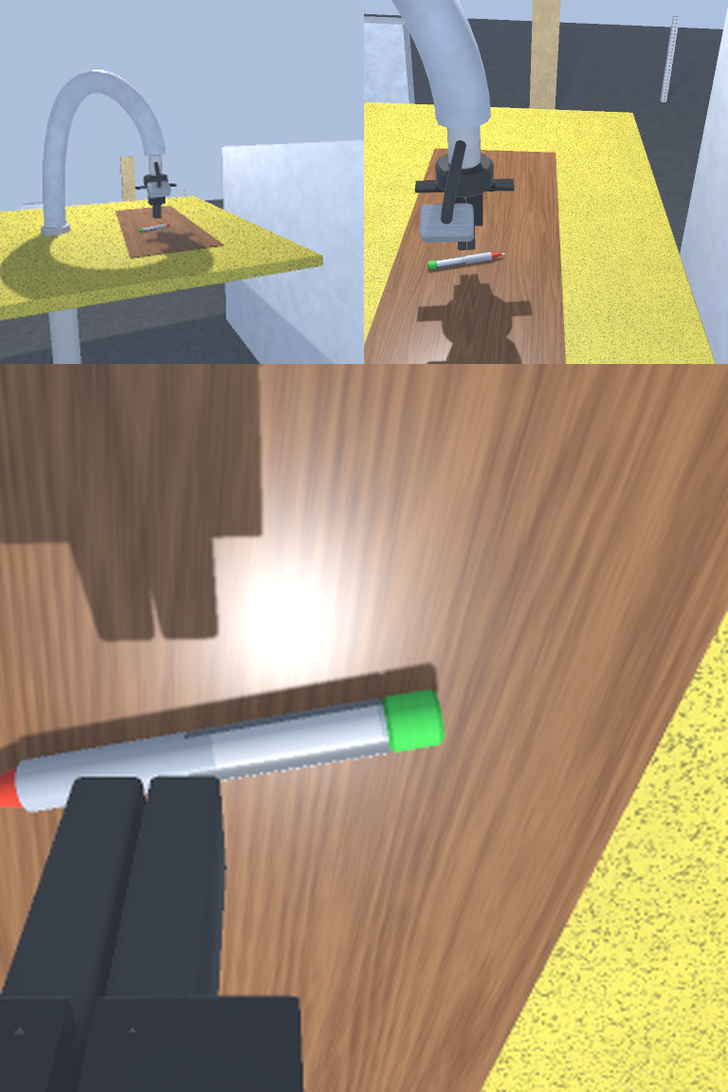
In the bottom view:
the marker at [225, 752] → the spot at pixel [180, 651] length	2 centimetres
the marker at [225, 752] depth estimate	15 centimetres
viewer distance to the spot at pixel [192, 632]	15 centimetres
the spot at pixel [616, 582] camera distance	15 centimetres
the spot at pixel [500, 971] depth value	23 centimetres
